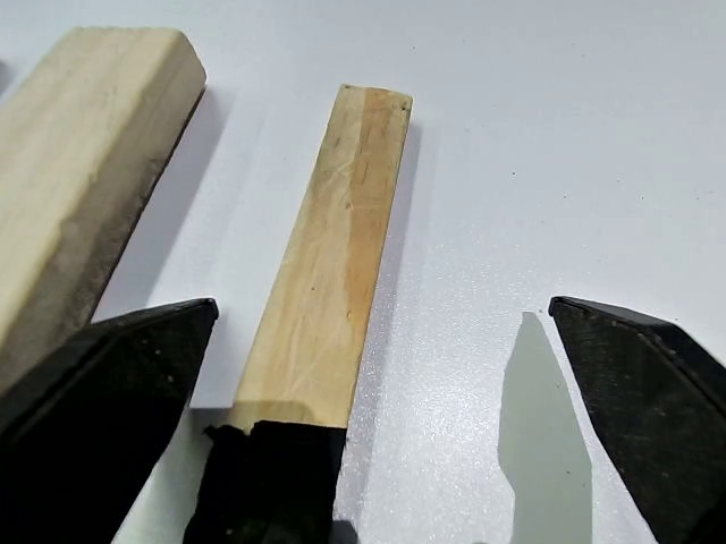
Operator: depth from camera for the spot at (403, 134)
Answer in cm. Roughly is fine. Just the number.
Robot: 13
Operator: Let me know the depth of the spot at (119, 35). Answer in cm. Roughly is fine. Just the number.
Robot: 13
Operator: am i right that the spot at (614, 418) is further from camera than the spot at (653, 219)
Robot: Nope
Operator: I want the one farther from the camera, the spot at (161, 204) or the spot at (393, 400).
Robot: spot at (161, 204)
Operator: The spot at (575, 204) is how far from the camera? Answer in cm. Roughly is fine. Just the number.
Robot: 14
